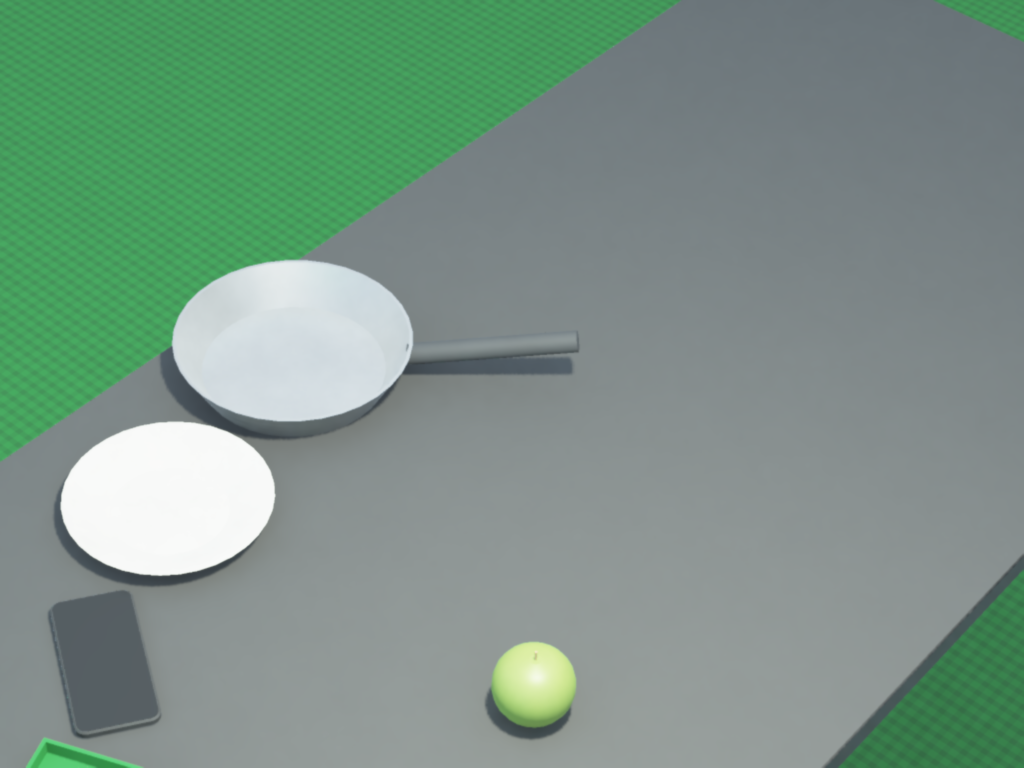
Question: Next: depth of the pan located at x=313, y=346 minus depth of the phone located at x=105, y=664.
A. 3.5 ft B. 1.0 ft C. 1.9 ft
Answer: B

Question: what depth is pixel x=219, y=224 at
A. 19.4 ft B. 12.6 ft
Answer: B

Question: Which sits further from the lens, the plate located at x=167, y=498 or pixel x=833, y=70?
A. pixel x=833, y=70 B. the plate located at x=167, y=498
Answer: A

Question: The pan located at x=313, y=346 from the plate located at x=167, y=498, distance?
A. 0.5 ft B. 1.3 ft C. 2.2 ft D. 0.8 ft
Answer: D

